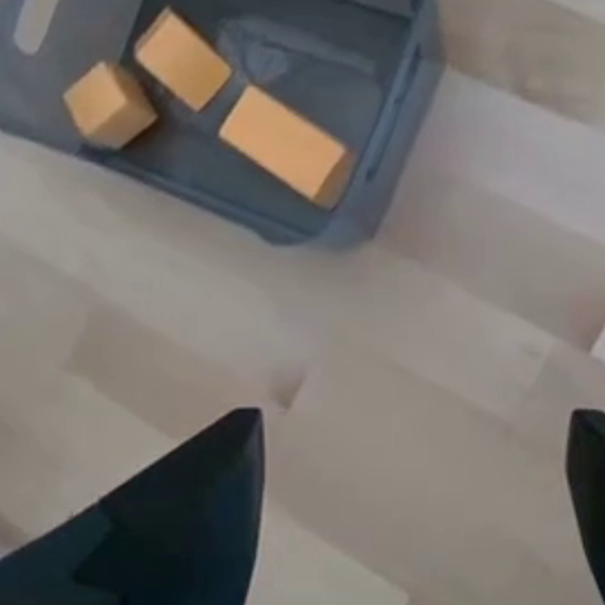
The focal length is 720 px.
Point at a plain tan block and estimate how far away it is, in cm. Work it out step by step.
Location: (107, 103)
Opposite edges: (78, 130), (136, 85)
Size in pixels = sqrt((136 - 78)^2 + (130 - 85)^2) = 73 px
True size: about 3.8 cm
Distance from the camera = focal length * true size / size in pixels = 720 * 3.8 / 73 = 37.5 cm
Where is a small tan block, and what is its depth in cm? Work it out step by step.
Location: (183, 61)
Opposite edges: (147, 29), (217, 91)
Size in pixels = sqrt((217 - 147)^2 + (91 - 29)^2) = 94 px
True size: about 4.6 cm
Distance from the camera = focal length * true size / size in pixels = 720 * 4.6 / 94 = 35.2 cm
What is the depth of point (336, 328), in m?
0.362
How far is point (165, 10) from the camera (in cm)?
38.7
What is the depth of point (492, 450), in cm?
33.5
